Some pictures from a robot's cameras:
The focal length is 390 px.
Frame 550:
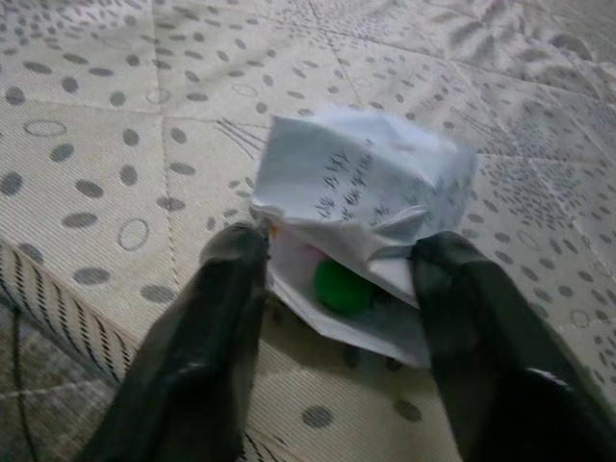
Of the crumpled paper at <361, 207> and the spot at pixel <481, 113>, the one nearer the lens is the crumpled paper at <361, 207>.
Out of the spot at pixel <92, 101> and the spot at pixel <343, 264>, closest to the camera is the spot at pixel <343, 264>.
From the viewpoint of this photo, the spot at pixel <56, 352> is 8.9 cm away.
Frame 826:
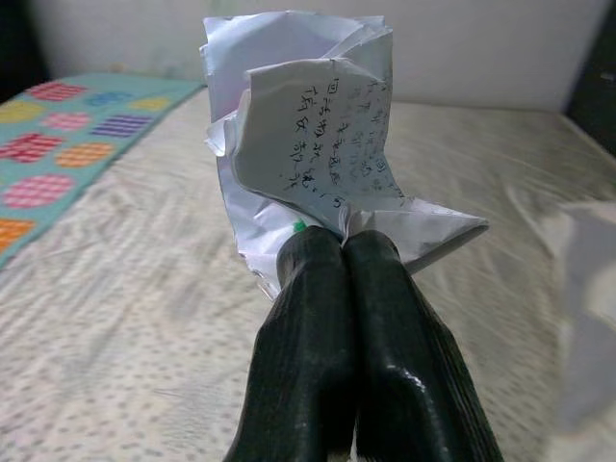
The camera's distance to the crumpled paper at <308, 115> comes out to 11.8 cm.
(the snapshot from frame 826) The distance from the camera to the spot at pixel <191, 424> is 43.2 cm.
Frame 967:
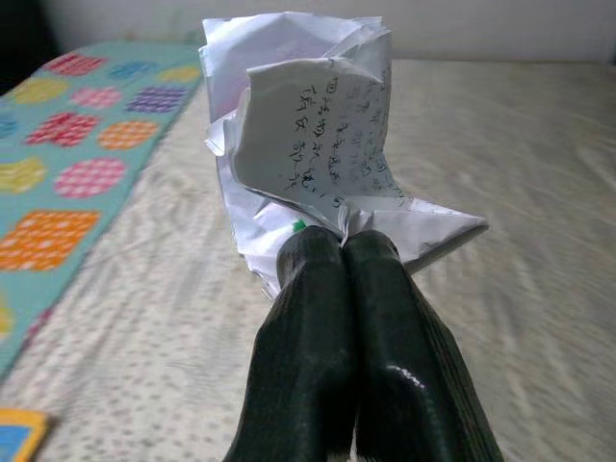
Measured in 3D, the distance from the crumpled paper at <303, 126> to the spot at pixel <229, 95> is 2.8 cm.
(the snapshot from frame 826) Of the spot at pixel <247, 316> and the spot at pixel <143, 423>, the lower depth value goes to the spot at pixel <143, 423>.
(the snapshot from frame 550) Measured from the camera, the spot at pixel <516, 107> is 27.5 cm away.
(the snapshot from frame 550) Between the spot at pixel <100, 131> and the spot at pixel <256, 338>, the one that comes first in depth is the spot at pixel <256, 338>.
